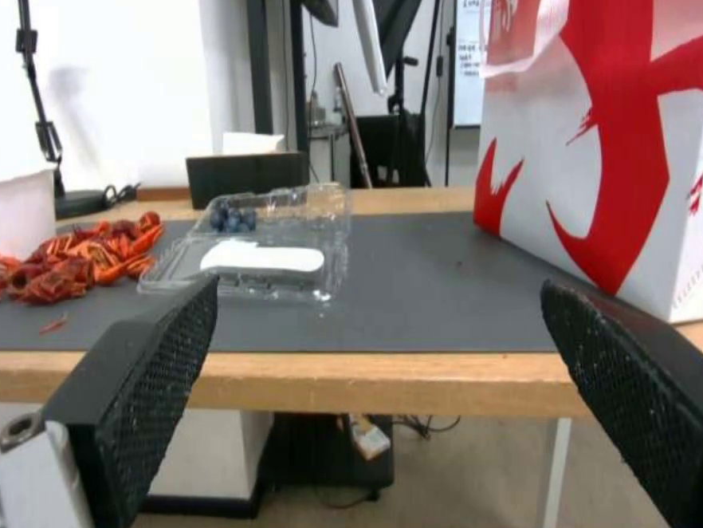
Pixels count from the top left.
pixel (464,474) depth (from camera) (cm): 127.4
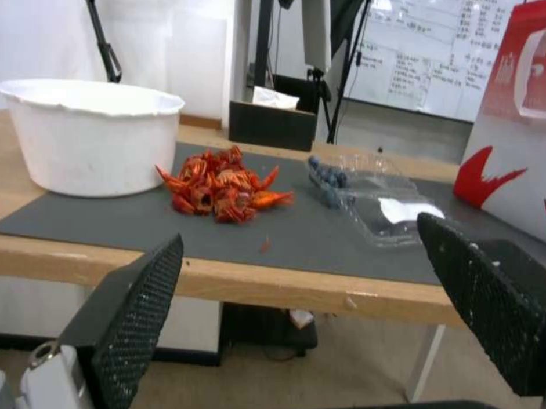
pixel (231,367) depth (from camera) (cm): 117.8
